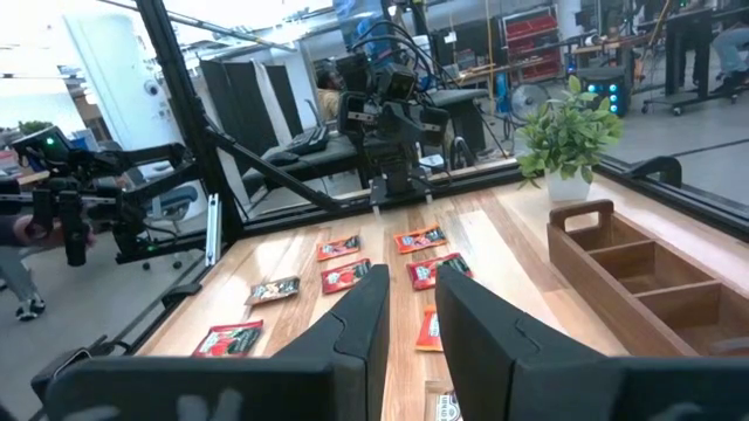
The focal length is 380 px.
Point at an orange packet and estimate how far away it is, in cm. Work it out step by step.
Position in the image: (423, 239)
Edge pixels: (397, 245), (443, 233)
Size in pixels = sqrt((443 - 397)^2 + (245 - 233)^2) = 48 px
Real size: about 7.4 cm
Depth = focal length * real size / size in pixels = 380 * 7.4 / 48 = 58.6 cm
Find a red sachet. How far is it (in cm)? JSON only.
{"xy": [342, 276], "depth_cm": 53.8}
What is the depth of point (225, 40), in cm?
450.2
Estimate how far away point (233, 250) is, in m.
0.746
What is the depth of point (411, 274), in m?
0.505
